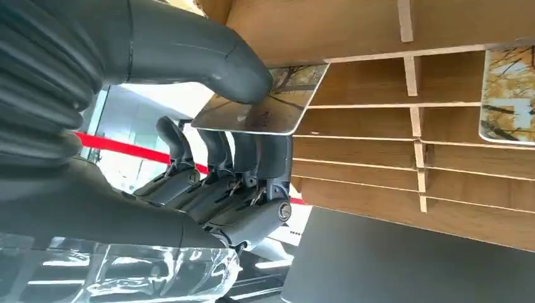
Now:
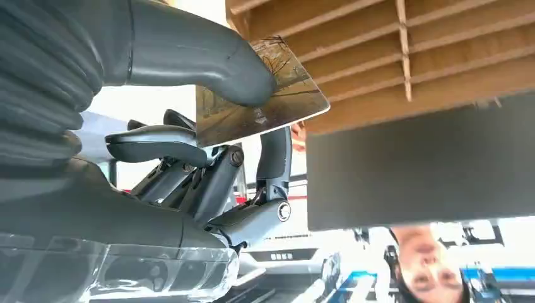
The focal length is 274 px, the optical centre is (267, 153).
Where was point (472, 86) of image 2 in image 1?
[517, 229]
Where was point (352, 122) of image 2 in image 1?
[352, 210]
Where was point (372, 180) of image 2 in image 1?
[365, 274]
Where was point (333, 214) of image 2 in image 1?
[311, 292]
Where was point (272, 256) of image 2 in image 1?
hidden
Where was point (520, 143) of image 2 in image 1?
out of view
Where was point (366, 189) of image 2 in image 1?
[354, 281]
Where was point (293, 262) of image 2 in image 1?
hidden
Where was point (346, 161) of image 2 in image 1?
[346, 239]
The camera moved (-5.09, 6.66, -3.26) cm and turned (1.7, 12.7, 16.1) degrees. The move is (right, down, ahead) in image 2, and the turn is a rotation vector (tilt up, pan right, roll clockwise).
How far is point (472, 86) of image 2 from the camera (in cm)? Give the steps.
Match in image 1: (517, 229)
Lens distortion: small
Without the rotation = (517, 229) rotated by (-1.7, -12.7, -16.1) degrees = (434, 171)
Shift in y = 171 − 86 = 85 px
Pixels from centre = 171 − 153 = 18 px
Depth = (focal length × move down − pixels from centre × move ahead) ÷ shift = (274 × 6.66 − 18 × (-3.26)) ÷ 85 = (1824.84 − (-58.68)) ÷ 85 = 1883.52 ÷ 85 = 22.2 cm
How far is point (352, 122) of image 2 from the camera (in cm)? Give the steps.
Match in image 1: (352, 210)
Lens distortion: small
Without the rotation = (352, 210) rotated by (-1.7, -12.7, -16.1) degrees = (303, 199)
Shift in y = 199 − 122 = 77 px
Pixels from centre = 199 − 153 = 46 px
Depth = (focal length × move down − pixels from centre × move ahead) ÷ shift = (274 × 6.66 − 46 × (-3.26)) ÷ 77 = (1824.84 − (-149.96)) ÷ 77 = 1974.8 ÷ 77 = 25.6 cm
